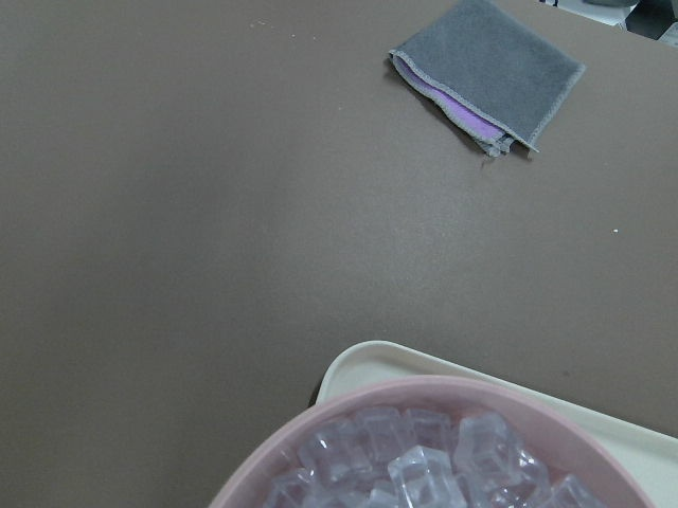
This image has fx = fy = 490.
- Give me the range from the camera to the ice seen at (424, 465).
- 20.1 centimeters
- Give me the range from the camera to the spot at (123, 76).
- 35.6 centimeters
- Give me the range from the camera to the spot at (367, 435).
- 20.8 centimeters
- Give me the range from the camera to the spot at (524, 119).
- 38.8 centimeters
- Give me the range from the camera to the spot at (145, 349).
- 28.4 centimeters
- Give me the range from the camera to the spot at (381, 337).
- 30.8 centimeters
